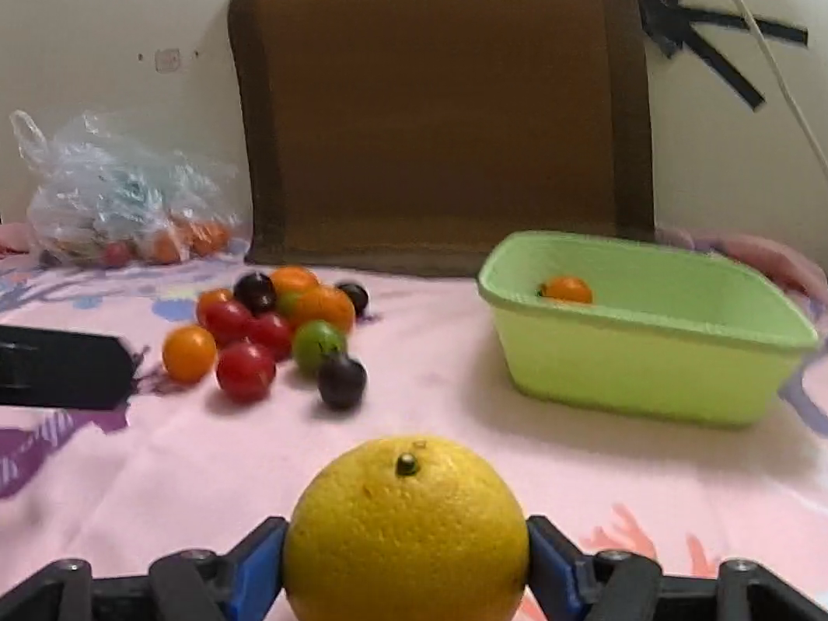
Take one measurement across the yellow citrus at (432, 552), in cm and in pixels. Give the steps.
Actual span ≈ 5.1 cm
Endpoints: (284, 552), (529, 552)
Apparent span = 529 - 284 = 245 px
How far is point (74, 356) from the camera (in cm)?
12.9
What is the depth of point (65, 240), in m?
0.513
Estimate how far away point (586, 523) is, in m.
0.198
